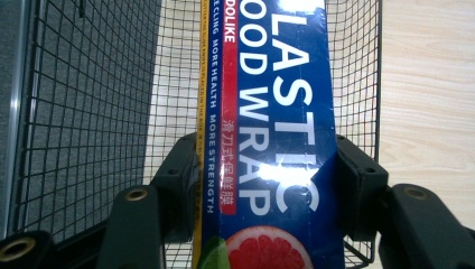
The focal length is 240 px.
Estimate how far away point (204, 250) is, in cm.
7.3
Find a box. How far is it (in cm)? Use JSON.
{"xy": [275, 135], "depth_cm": 8.3}
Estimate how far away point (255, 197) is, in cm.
7.7
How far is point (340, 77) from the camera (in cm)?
36.3
